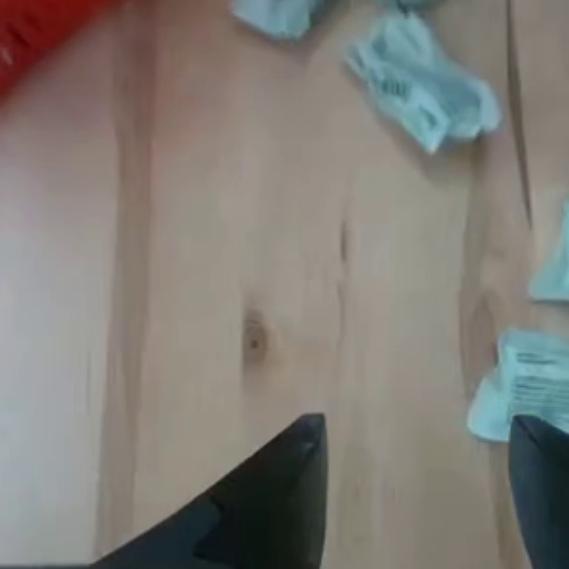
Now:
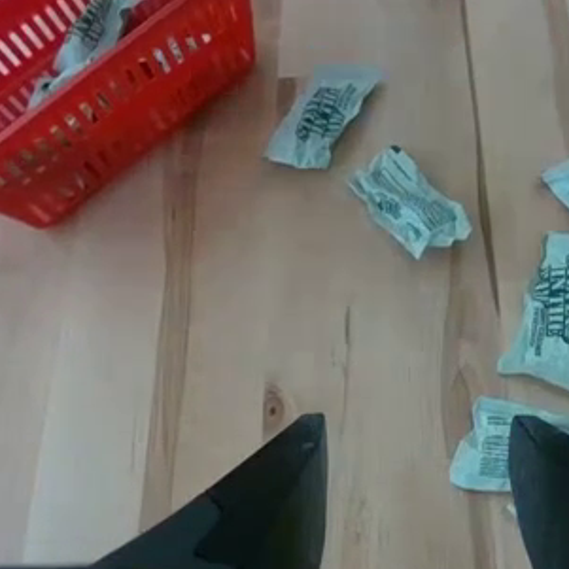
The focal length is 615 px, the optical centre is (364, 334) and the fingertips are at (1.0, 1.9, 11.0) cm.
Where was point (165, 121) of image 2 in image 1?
out of view
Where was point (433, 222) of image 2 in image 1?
[453, 106]
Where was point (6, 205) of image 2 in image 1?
out of view
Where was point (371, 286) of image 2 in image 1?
[373, 188]
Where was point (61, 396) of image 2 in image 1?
out of view
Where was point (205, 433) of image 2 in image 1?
[173, 367]
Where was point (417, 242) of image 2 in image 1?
[431, 132]
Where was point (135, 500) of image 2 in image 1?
[93, 442]
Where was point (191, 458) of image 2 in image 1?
[158, 396]
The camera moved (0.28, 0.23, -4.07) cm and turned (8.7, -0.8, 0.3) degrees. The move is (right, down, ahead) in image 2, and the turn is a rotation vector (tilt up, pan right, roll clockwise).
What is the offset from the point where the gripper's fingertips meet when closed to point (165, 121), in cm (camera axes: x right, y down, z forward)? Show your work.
Same point in image 1: out of view, so can't triangulate
Depth by eye ≈ 26.5 cm
Right of the camera ≈ -8.7 cm
Down from the camera ≈ -9.3 cm
From the fingertips = (right, down, depth) - fingertips = (-8.7, -9.3, 26.5) - (1.0, 1.9, 11.0) = (-9.7, -11.2, 15.5) cm
Is that point where the fingertips would close? no
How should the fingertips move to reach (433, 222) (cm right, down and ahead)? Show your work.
Same point in image 1: (453, 106)
Lens distortion: small
With the camera's turn undone = (453, 106) rotated by (-8.7, 0.8, -0.3) degrees = (457, 206)
Parallax in x = 457 - 433 = 24 px
Pixels from centre = 457 - 364 = 93 px
Depth = (focal length * move right - pixels from centre * move ahead) / parallax = (615 * 0.28 - 93 * (-4.07)) / 24 = (172.2 - (-378.51)) / 24 = 550.71 / 24 = 22.9 cm
Right of the camera = (x - centre x) * depth / focal length = (433 - 364) * 22.9 / 615 = 2.6 cm
Down from the camera = (y - centre y) * depth / focal length = (222 - 334) * 22.9 / 615 = -4.2 cm
From the fingertips = (right, down, depth) - fingertips = (2.6, -4.2, 22.9) - (1.0, 1.9, 11.0) = (1.6, -6.1, 11.9) cm
Is that point where the fingertips would close? no
